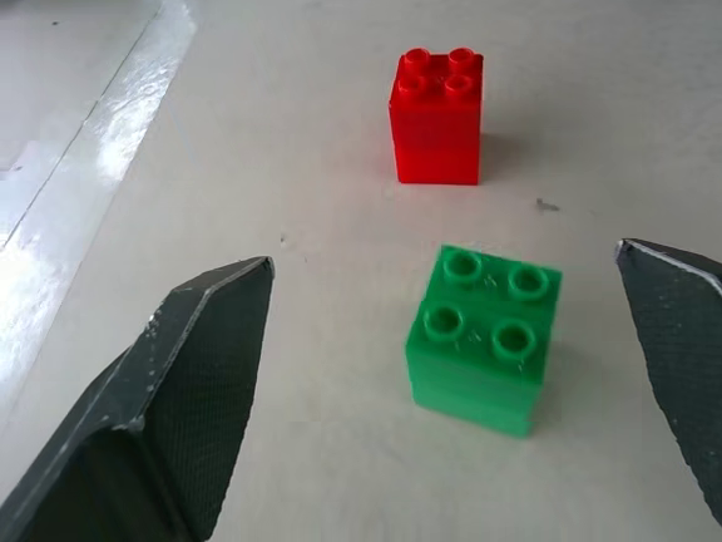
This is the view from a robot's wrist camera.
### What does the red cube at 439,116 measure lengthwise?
Roughly 46 mm at its longest.

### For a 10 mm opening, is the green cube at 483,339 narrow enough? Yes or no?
no

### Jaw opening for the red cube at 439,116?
30 mm, roughly.

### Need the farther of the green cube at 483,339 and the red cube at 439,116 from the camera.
The red cube, it's more distant.

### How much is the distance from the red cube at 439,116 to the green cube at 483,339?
83 mm or so.

